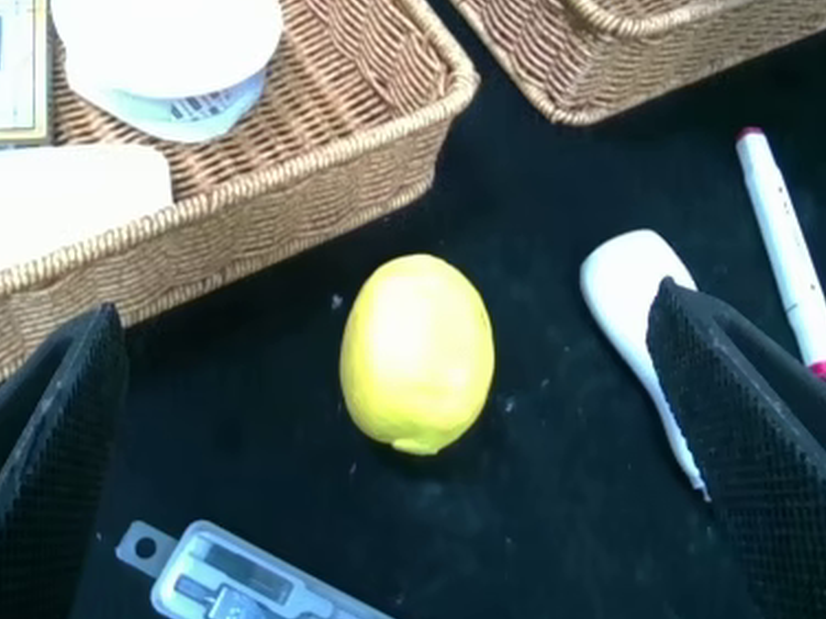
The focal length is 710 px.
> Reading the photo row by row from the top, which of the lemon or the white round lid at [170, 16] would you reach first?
the white round lid
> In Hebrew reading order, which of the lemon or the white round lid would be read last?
the white round lid
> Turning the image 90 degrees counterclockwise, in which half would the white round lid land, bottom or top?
bottom
